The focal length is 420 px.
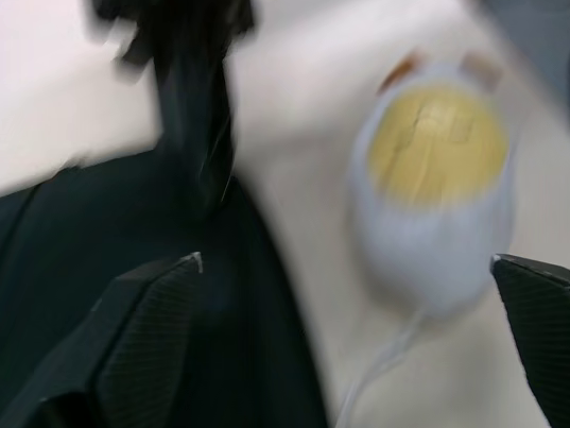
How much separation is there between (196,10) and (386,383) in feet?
0.494

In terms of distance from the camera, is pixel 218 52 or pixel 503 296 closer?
pixel 503 296

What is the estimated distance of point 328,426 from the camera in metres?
0.147

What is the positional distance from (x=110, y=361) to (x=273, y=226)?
136mm

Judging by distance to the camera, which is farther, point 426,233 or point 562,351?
point 426,233

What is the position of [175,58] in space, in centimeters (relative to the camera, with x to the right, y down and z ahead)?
(-4.0, -5.7, 15.6)

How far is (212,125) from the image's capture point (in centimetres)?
16.4

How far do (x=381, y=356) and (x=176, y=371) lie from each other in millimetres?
96

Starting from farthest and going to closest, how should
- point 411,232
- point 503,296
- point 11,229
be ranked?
point 11,229
point 411,232
point 503,296

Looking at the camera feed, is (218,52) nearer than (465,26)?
Yes

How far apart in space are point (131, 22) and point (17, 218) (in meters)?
0.135

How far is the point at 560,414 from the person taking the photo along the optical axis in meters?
0.072

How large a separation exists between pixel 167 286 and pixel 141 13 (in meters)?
0.110

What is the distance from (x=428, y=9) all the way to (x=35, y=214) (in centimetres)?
26.4

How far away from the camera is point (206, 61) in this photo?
157mm

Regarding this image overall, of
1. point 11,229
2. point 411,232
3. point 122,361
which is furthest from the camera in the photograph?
point 11,229

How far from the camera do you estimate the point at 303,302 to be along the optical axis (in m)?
0.176

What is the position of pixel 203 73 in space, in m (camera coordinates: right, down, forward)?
(-0.030, -0.052, 0.158)

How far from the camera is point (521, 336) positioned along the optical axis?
88 millimetres

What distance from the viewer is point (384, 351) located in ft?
0.514

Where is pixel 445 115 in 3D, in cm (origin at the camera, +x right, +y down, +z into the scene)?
(6.9, -4.2, 17.8)

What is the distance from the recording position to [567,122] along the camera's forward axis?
19.3 cm

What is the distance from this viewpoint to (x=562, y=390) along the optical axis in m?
0.072
